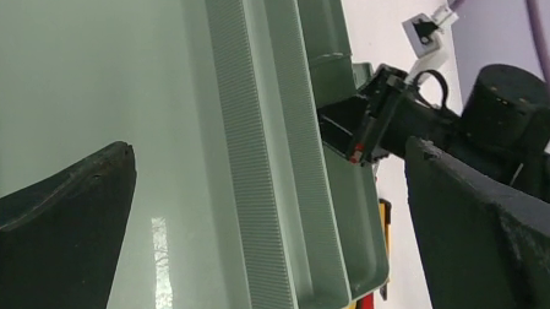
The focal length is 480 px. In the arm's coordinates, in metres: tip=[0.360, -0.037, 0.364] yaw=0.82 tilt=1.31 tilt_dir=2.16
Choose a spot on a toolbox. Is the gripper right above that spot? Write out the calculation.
Toolbox: at (76, 39)
Going straight down, the gripper lands at: (92, 199)
Gap right in the picture ≈ -0.023 m
Gap up in the picture ≈ 0.086 m
Picture right, in the arm's axes = (cos(yaw), sin(yaw)) = (cos(0.82), sin(0.82)) = (0.682, 0.731)
Picture up, in the arm's axes = (-sin(yaw), cos(yaw)) = (-0.731, 0.682)
Move = gap right × picture right + gap up × picture up = -0.023 × (0.682, 0.731) + 0.086 × (-0.731, 0.682) = (-0.079, 0.042) m
New position = tip + move = (0.360, -0.037) + (-0.079, 0.042) = (0.281, 0.005) m
Distance to move = √((-0.079)² + 0.042²) = 0.089 m
Lined up (within 0.02 m)? 0.089 ≥ 0.02, so no
